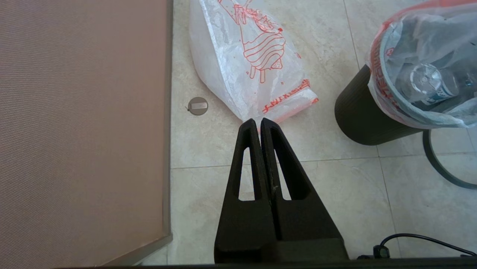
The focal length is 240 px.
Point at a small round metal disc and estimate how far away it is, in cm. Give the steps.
Location: (198, 107)
Opposite edges: (191, 113), (204, 99)
Size in the image = √((204 - 191)² + (113 - 99)²) = 19 px
Physical size ≈ 5.8 cm
Depth = focal length × physical size / size in the image = 240 × 5.8 / 19 = 73.3 cm
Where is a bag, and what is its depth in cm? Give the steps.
Location: (246, 56)
Opposite edges: (202, 80), (285, 33)
Size in the image = √((285 - 202)² + (80 - 33)²) = 95 px
Physical size ≈ 27.7 cm
Depth = focal length × physical size / size in the image = 240 × 27.7 / 95 = 70.0 cm
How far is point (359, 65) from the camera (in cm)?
81.6
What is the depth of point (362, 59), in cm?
82.6
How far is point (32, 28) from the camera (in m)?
0.27
